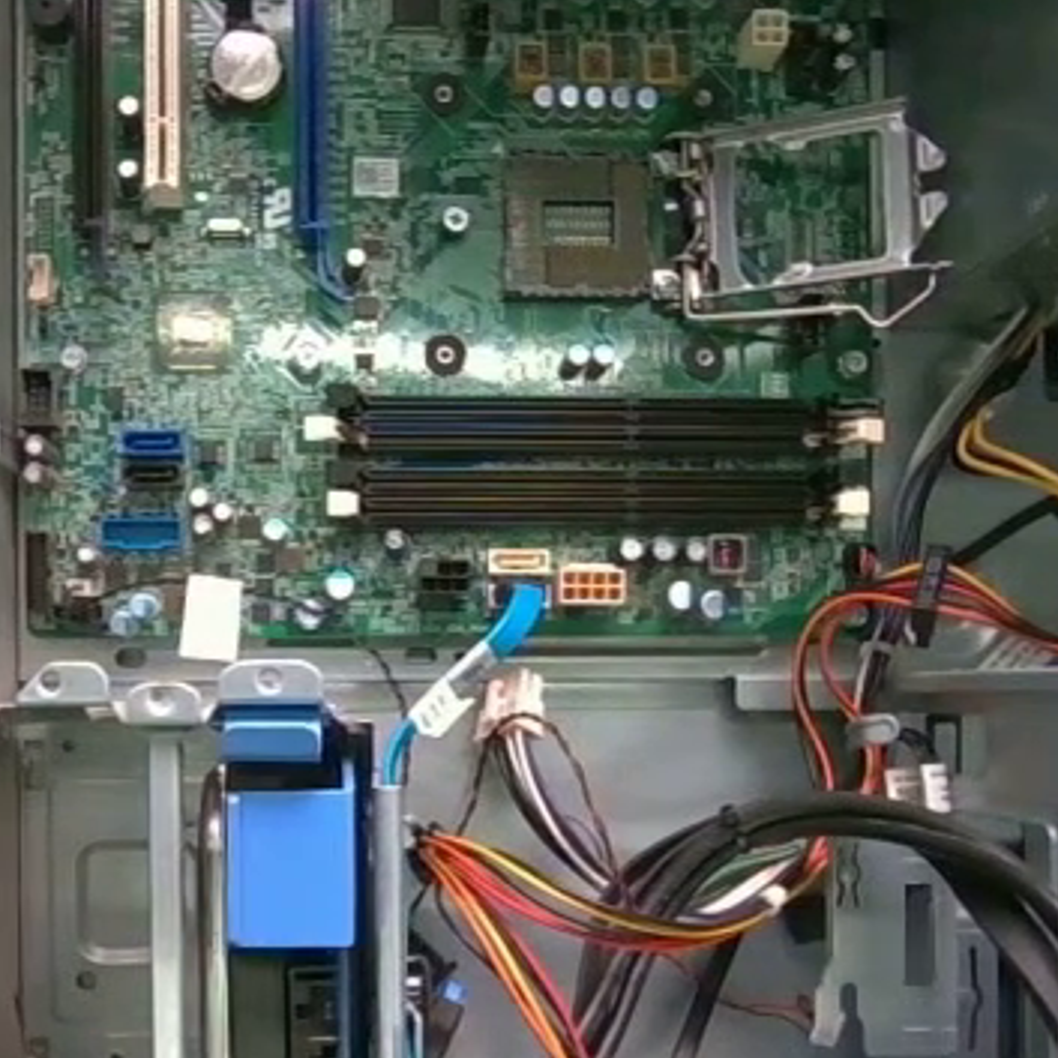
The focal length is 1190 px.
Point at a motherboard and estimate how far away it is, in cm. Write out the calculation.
Location: (373, 364)
Opposite edges: (25, 310), (831, 310)
Apparent size = 831 - 25 = 806 px
Real size ~ 23.1 cm
Distance = focal length * real size / apparent size = 1190 * 23.1 / 806 = 34.1 cm
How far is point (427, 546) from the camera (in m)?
0.345
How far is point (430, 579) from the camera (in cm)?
33.7
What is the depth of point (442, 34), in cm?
34.8
